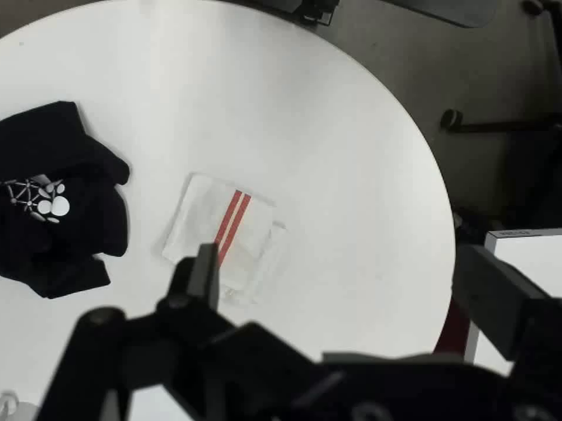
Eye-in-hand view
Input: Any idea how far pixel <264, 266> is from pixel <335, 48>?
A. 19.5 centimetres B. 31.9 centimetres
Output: B. 31.9 centimetres
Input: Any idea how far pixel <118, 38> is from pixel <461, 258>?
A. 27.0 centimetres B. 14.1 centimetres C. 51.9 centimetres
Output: C. 51.9 centimetres
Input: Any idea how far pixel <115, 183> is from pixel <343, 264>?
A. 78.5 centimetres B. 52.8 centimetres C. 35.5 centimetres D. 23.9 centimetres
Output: C. 35.5 centimetres
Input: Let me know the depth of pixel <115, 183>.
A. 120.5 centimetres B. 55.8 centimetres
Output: B. 55.8 centimetres
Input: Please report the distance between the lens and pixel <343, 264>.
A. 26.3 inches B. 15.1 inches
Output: A. 26.3 inches
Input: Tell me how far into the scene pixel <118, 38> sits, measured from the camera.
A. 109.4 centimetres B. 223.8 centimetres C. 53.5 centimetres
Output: C. 53.5 centimetres
